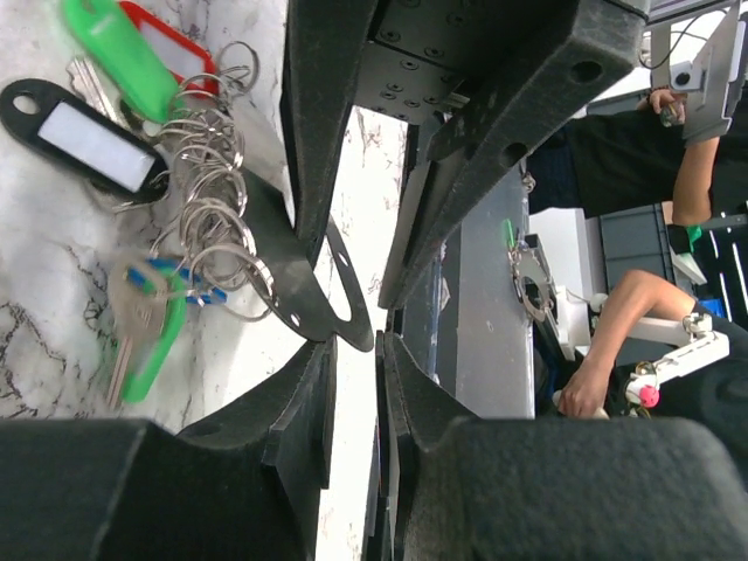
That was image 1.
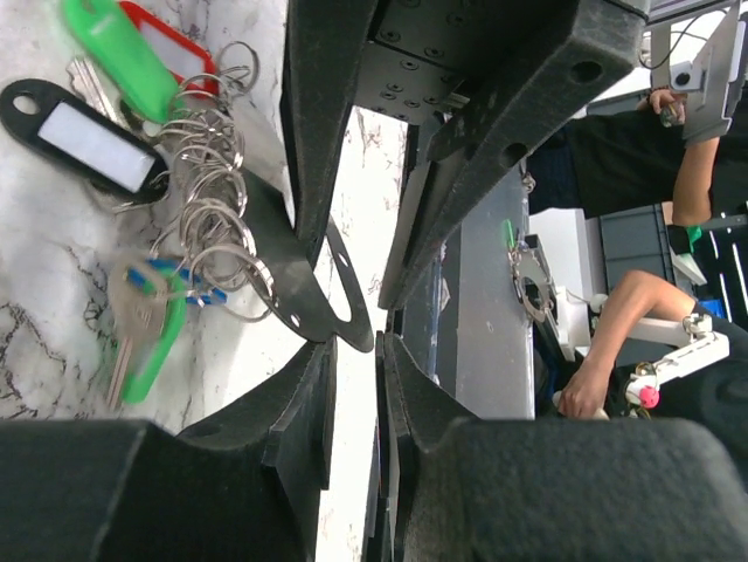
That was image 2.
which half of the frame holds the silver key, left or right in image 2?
Left

